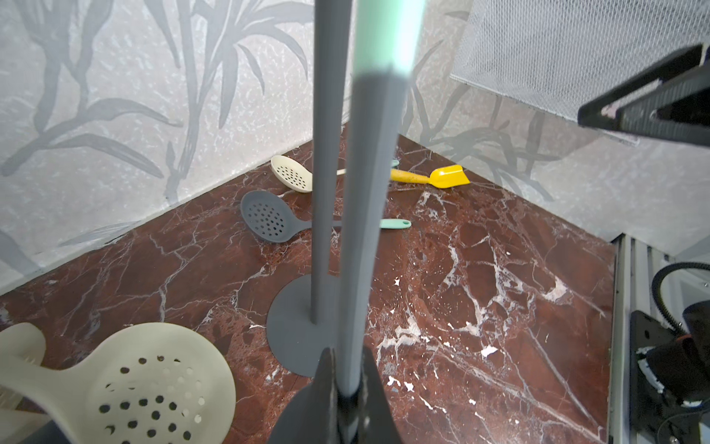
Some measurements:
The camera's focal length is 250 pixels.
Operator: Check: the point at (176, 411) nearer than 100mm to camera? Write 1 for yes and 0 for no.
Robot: 0
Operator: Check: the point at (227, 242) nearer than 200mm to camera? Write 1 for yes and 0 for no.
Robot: 0
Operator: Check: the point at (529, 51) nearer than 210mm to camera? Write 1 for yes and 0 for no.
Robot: 0
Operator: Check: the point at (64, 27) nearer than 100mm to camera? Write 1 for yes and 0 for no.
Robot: 0
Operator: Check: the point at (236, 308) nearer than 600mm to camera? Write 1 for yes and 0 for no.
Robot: 1
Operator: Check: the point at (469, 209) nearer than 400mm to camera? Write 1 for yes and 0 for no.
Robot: 0
